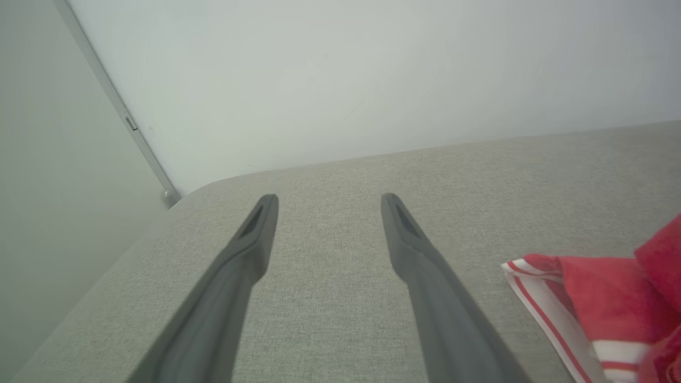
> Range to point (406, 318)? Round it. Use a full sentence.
Measured from the camera, point (406, 318) is 20 centimeters away.
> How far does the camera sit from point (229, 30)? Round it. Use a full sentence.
The distance between the lens and point (229, 30) is 56 centimeters.
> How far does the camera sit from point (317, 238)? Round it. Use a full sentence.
Point (317, 238) is at a depth of 29 centimeters.
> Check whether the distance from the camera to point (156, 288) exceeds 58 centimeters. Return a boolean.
false
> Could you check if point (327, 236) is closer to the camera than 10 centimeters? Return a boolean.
false
